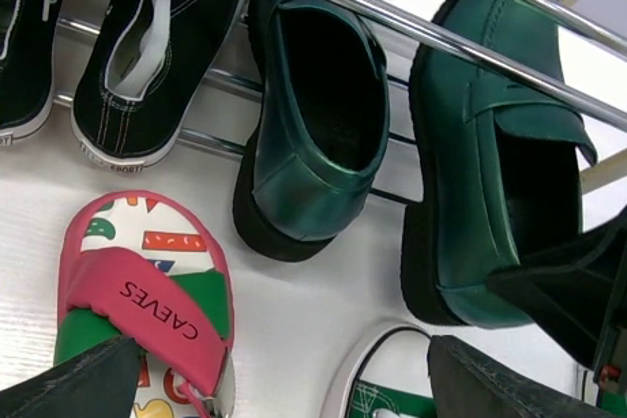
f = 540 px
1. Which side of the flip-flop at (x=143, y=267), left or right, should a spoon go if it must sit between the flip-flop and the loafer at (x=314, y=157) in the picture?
right
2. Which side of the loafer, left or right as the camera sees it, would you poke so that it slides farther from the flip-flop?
left
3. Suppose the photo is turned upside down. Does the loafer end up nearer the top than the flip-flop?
no
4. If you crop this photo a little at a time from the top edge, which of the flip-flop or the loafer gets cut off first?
the loafer
